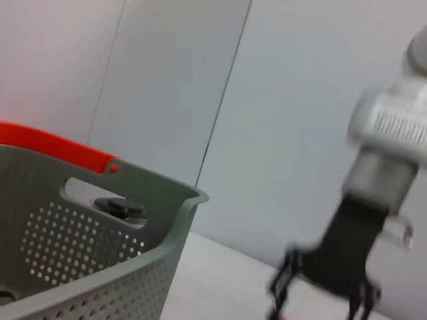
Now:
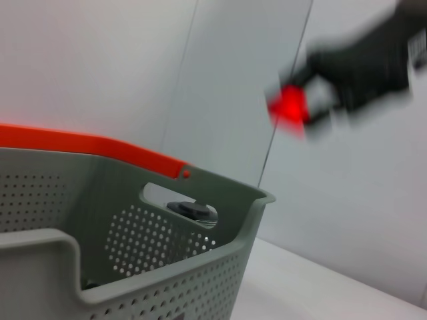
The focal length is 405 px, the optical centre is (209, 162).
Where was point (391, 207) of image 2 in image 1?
[325, 201]
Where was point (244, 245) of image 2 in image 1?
[172, 249]
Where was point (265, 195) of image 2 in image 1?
[197, 194]
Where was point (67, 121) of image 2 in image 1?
out of view
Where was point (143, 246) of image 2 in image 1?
[64, 248]
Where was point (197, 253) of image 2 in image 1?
[123, 256]
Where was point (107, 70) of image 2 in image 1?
[22, 49]
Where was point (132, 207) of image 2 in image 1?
[51, 204]
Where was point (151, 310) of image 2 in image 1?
out of view
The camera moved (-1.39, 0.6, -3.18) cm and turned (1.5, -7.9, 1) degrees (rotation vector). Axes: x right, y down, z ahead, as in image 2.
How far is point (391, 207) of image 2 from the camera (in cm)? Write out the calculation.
In image 1: (325, 201)
Lens distortion: small
Corrected for the turn = (325, 201) rotated by (-1.5, 7.9, -1) degrees = (390, 211)
Shift in y = 211 - 207 = 4 px, too small to triangulate
Depth by eye ≈ 83.2 cm
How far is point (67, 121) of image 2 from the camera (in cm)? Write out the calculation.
In image 1: out of view, so can't triangulate
Depth by eye ≈ 47.1 cm
